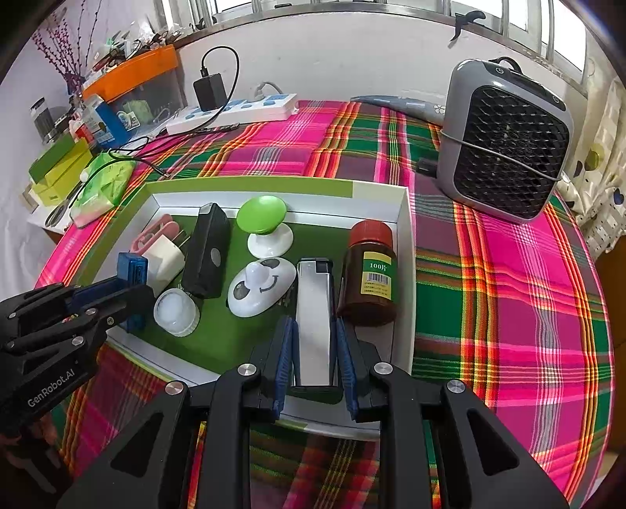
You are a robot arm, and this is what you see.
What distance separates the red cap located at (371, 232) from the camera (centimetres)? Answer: 13.2
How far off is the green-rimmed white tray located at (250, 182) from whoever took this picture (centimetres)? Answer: 17.0
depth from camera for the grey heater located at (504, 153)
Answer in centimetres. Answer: 12.3
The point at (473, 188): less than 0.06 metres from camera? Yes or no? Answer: no
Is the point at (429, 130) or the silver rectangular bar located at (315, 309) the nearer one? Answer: silver rectangular bar located at (315, 309)
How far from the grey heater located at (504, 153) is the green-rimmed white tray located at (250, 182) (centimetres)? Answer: 19.8
